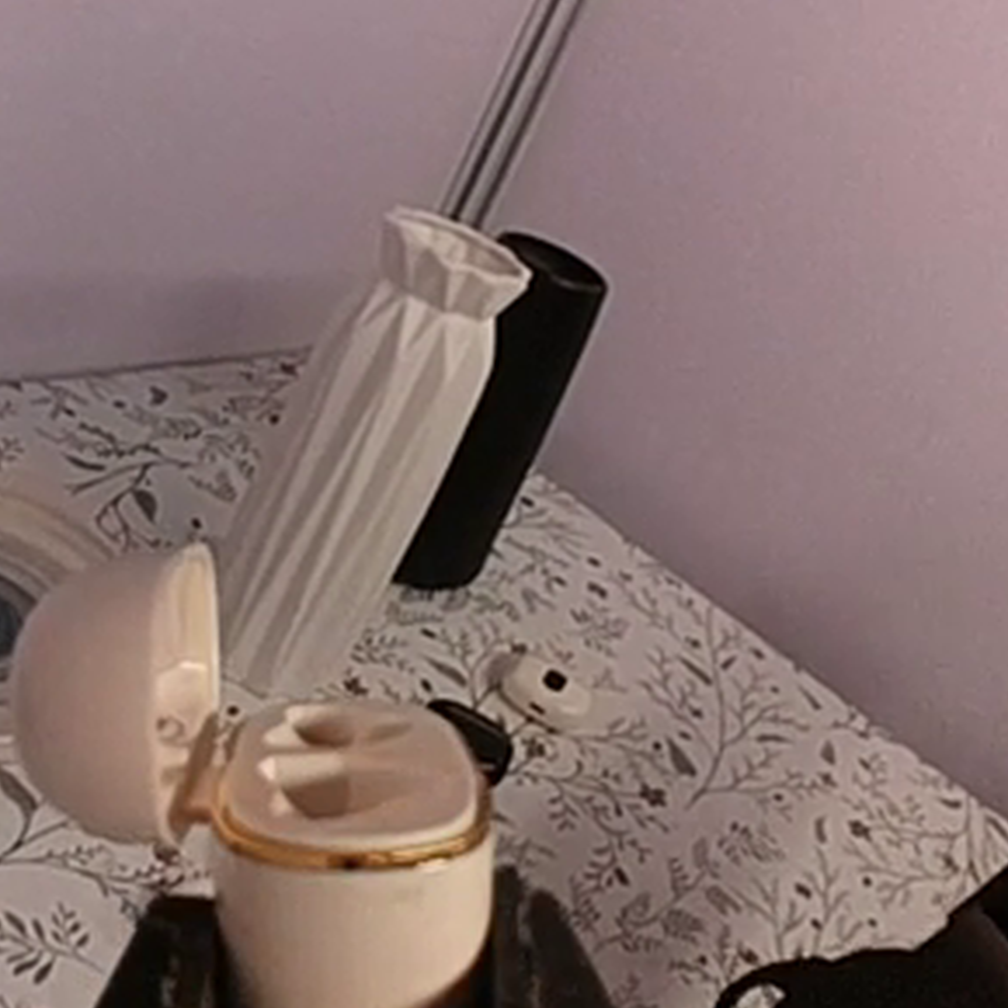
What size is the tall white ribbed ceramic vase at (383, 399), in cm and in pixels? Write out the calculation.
Real size ≈ 24.3 cm
Edge pixels: (249, 682), (466, 227)
Apparent size = √((466 - 249)² + (682 - 227)²) = 504 px
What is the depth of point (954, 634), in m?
0.792
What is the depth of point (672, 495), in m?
0.933
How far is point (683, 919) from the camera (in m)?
0.530
